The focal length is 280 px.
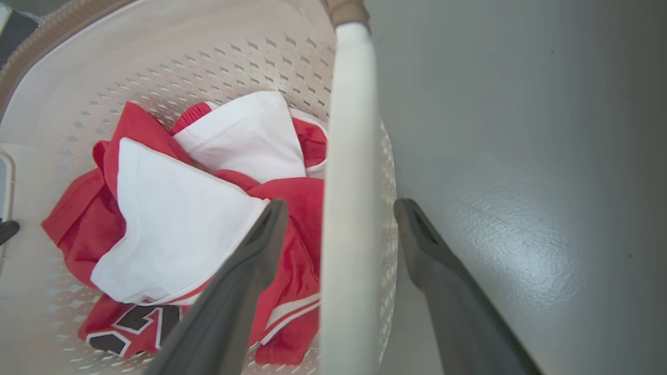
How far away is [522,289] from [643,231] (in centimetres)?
7.0

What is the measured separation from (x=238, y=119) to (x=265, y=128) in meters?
0.019

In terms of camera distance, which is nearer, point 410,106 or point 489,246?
point 489,246

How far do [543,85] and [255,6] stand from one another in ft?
0.577

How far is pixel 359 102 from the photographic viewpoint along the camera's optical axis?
0.062 meters

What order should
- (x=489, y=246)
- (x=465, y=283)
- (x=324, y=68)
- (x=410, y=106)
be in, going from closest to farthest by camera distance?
1. (x=465, y=283)
2. (x=324, y=68)
3. (x=489, y=246)
4. (x=410, y=106)

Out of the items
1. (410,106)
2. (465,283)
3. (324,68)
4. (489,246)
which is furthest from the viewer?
(410,106)

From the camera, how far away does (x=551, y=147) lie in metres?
0.164

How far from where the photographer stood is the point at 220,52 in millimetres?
163

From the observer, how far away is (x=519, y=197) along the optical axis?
0.168 meters

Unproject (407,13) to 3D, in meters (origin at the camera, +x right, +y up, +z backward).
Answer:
(0.059, 0.138, -0.213)

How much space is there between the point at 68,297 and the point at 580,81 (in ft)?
1.307

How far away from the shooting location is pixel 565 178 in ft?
0.522

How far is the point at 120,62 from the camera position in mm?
175

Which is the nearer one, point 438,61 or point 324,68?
point 324,68

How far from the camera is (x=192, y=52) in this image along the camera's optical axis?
165mm

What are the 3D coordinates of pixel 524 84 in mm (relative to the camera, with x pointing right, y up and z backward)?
(124, 67, -174)

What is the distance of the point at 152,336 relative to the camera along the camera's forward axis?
196 millimetres

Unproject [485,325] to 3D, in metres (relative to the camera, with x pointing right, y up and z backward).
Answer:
(0.034, -0.031, -0.061)

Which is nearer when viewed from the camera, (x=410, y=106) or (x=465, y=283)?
(x=465, y=283)

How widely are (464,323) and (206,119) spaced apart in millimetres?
192

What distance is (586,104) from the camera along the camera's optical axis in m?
0.158
